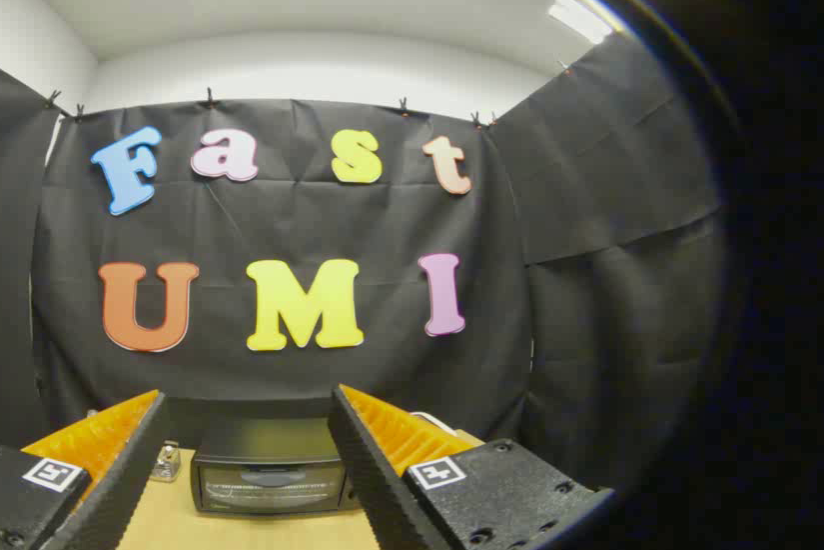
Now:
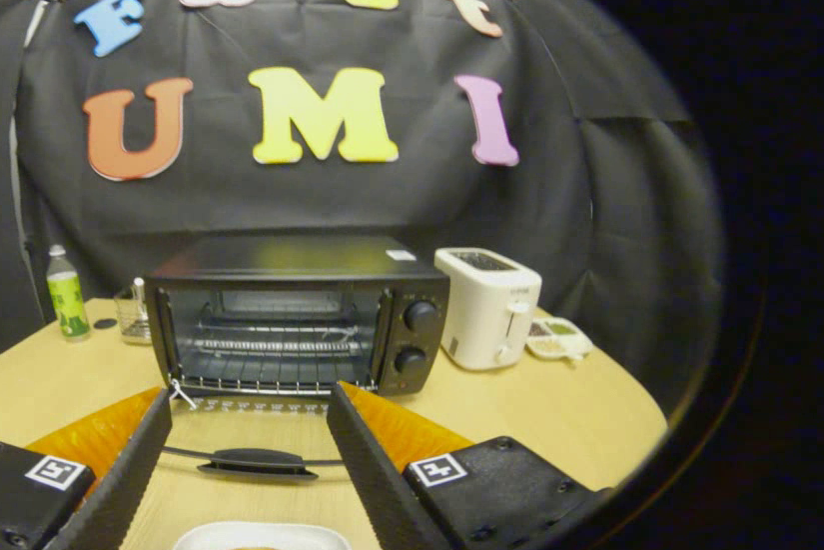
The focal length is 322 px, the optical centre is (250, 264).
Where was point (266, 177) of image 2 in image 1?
[256, 360]
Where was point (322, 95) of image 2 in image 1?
[305, 289]
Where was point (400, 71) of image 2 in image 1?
[373, 256]
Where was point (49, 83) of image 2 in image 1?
[65, 232]
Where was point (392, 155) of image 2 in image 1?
[358, 340]
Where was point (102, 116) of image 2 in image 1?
[116, 287]
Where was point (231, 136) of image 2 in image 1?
[229, 324]
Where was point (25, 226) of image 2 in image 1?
[37, 363]
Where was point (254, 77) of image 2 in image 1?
[251, 269]
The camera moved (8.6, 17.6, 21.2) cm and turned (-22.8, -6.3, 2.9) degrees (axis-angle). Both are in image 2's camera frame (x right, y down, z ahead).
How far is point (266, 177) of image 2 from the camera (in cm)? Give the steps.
In image 1: (256, 360)
Lens distortion: too large to triangulate
Depth by eye ≈ 71.2 cm
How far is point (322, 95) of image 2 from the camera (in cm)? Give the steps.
In image 1: (305, 289)
Lens distortion: too large to triangulate
Depth by eye ≈ 67.2 cm
